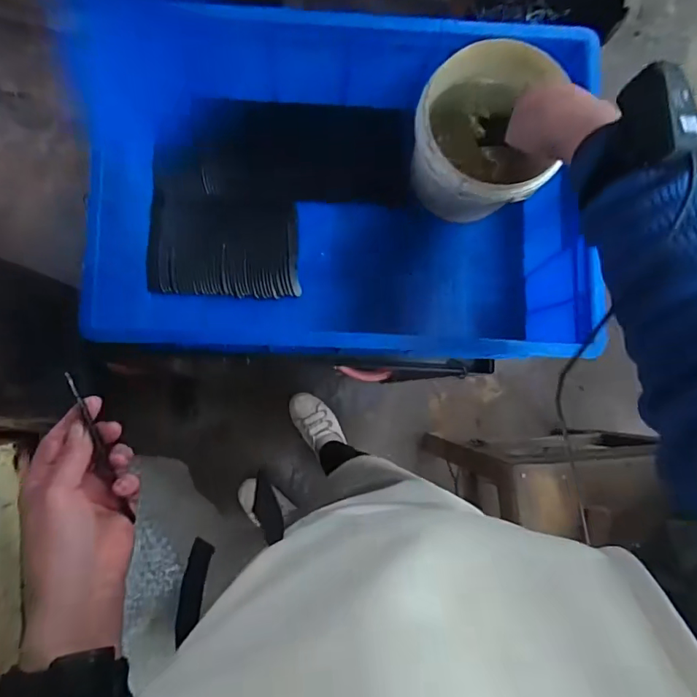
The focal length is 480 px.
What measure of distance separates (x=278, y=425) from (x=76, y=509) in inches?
36.56

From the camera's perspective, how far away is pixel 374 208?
24.39 inches

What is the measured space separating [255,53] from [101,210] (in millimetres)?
261

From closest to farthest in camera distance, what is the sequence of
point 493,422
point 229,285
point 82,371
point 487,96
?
point 487,96 → point 229,285 → point 82,371 → point 493,422

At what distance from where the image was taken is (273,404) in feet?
4.076

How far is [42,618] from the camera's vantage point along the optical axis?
0.289 meters

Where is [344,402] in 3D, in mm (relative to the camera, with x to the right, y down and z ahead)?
(-13, 142, 1247)

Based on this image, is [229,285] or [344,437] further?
[344,437]

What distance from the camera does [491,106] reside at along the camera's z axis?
524 mm

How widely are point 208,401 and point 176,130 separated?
766mm

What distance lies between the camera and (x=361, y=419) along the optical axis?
1.243m

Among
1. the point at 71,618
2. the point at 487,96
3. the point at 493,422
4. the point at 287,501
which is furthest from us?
the point at 493,422

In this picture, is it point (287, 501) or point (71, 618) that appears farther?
point (287, 501)

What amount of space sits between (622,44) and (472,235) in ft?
3.957

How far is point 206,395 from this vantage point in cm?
121.1

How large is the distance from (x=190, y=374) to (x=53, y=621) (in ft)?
3.078

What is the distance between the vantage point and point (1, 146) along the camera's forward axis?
1199mm

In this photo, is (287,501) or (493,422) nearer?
(287,501)

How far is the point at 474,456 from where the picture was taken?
0.989 meters

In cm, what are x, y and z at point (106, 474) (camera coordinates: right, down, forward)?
(-18.5, 9.6, 35.6)

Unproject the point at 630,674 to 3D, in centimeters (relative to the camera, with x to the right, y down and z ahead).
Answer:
(8.6, 9.9, 14.8)

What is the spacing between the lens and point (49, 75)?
1.236 m

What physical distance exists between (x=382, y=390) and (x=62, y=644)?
3.267 ft
